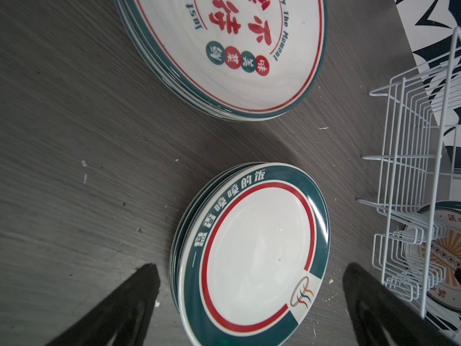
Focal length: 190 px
how far left or right do the fingers have to go to be in line with the plate @ (253, 262)
Answer: 0.7 cm to the right
Would the hand remain short of the plate @ (253, 262) following a 20 cm forward move along its axis? Return a boolean.
Answer: false
